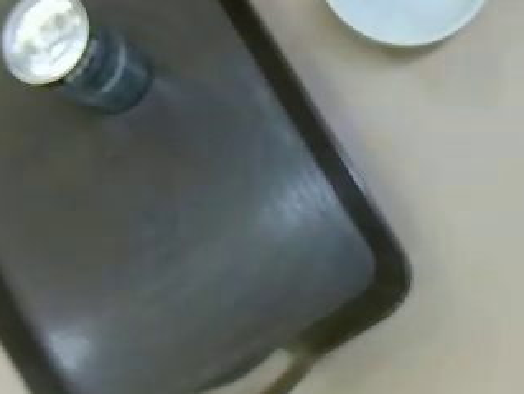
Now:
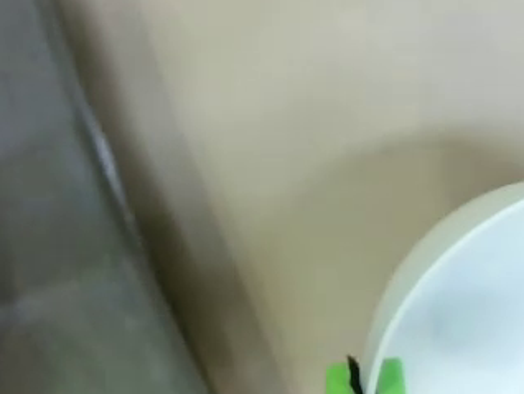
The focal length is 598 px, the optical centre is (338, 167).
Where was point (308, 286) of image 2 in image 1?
[333, 28]
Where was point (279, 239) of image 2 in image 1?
[313, 7]
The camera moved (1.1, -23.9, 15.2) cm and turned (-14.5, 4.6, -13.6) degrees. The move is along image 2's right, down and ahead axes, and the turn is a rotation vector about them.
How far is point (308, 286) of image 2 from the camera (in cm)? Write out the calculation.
Match in image 1: (333, 28)
Lens distortion: small
With the camera's turn undone = (333, 28) rotated by (14.5, -4.6, 13.6) degrees = (338, -147)
Shift in y = -147 - 286 = -433 px
Pixels from centre = -147 - 167 = -314 px
Depth = (focal length * move down - pixels from centre * move ahead) / shift = (598 * (-23.9) - (-314) * 15.2) / (-433) = (-14292.2 - (-4772.8)) / (-433) = -9519.4 / (-433) = 22.0 cm
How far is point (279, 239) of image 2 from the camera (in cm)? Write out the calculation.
Match in image 1: (313, 7)
Lens distortion: small
With the camera's turn undone = (313, 7) rotated by (14.5, -4.6, 13.6) degrees = (322, -178)
Shift in y = -178 - 239 = -417 px
Pixels from centre = -178 - 167 = -345 px
Depth = (focal length * move down - pixels from centre * move ahead) / shift = (598 * (-23.9) - (-345) * 15.2) / (-417) = (-14292.2 - (-5244)) / (-417) = -9048.2 / (-417) = 21.7 cm
